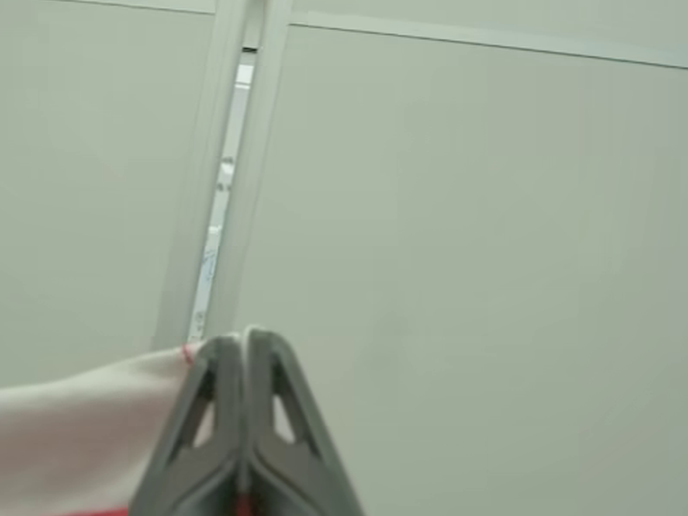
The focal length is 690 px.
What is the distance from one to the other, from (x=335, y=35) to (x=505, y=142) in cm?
23.2

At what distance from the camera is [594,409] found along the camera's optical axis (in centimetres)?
76.6

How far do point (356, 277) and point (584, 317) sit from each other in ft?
0.787

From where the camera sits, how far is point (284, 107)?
825 millimetres

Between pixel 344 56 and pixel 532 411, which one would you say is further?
pixel 344 56

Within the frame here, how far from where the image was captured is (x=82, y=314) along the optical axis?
2.479 feet

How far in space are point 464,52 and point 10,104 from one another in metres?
0.540

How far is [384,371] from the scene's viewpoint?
2.506 feet

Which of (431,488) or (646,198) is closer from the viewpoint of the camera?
(431,488)

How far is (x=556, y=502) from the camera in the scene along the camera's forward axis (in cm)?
74.4

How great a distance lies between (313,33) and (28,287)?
1.473ft

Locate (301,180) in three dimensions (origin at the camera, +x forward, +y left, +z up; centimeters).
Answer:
(80.6, 4.9, 8.8)

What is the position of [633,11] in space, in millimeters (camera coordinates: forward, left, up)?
(871, -323, 278)

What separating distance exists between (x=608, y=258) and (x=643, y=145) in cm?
13.4

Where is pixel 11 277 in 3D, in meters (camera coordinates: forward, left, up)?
(0.757, 0.382, -0.022)

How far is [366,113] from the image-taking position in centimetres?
82.8

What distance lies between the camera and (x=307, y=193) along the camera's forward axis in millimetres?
803

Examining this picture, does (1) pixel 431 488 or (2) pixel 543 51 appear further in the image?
(2) pixel 543 51

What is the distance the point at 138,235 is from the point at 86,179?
0.095m

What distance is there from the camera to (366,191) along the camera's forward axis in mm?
807

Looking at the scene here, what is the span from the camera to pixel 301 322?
0.767 meters
